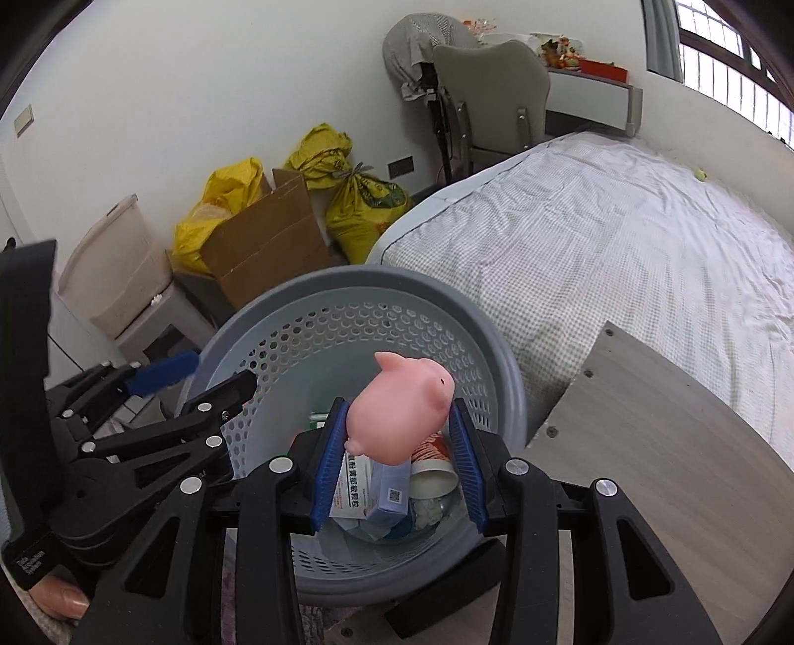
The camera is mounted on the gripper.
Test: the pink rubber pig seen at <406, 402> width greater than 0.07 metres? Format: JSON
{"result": false}
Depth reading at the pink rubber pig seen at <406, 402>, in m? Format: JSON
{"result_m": 0.11}
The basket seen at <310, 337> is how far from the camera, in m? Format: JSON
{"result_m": 0.31}
